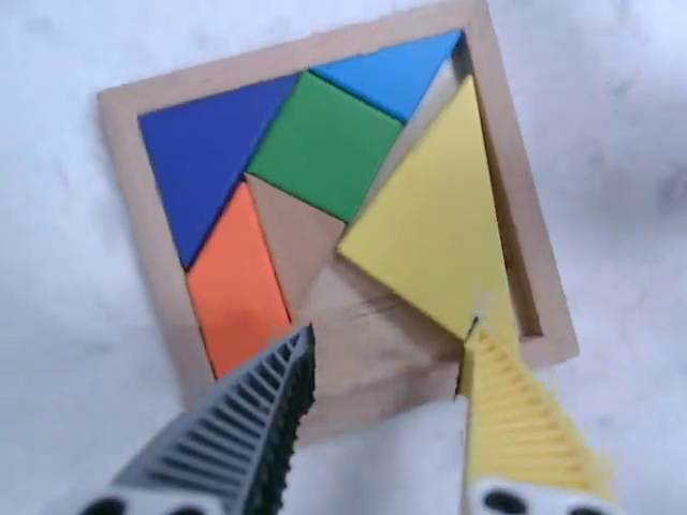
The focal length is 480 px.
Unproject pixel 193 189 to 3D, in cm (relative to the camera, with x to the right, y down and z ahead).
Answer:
(-4.6, -2.1, 14.8)

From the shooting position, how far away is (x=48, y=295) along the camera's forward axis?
155mm

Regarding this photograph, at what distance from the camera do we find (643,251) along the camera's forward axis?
0.547 feet

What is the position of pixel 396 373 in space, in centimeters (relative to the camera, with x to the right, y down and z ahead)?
(1.7, 3.7, 15.5)

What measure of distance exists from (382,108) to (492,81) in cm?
3.8

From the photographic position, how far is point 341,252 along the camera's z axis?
0.502 ft

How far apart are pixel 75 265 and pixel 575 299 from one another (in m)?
0.17

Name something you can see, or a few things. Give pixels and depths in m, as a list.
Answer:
- dark blue triangle [198,161]: 0.148 m
- green square [326,138]: 0.153 m
- yellow triangle [435,225]: 0.157 m

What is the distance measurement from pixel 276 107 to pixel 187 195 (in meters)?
0.04

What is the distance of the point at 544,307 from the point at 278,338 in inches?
3.43

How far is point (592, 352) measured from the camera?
16.5cm

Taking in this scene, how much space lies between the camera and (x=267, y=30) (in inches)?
6.33

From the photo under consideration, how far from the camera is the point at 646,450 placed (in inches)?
6.51

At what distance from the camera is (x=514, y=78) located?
166mm

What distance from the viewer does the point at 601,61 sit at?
16.8 centimetres
